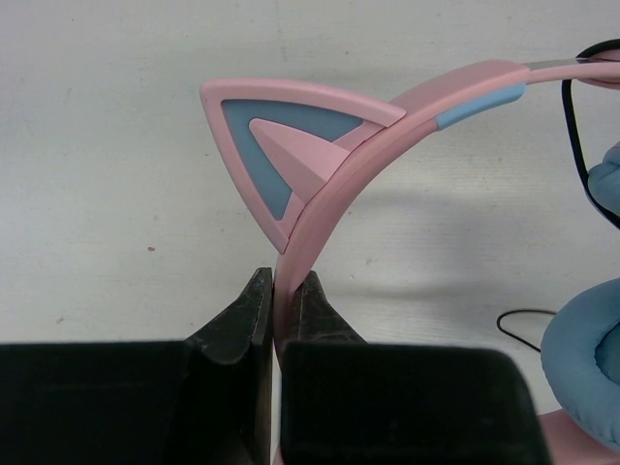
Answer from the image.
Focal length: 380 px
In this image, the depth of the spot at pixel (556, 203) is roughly 32 centimeters.
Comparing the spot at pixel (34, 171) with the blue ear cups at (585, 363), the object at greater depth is the spot at pixel (34, 171).
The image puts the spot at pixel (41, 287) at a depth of 37 centimeters.
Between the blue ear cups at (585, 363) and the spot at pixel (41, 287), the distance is 43 centimeters.
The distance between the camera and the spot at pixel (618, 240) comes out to 31 centimeters.
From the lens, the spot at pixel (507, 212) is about 32 centimeters away.
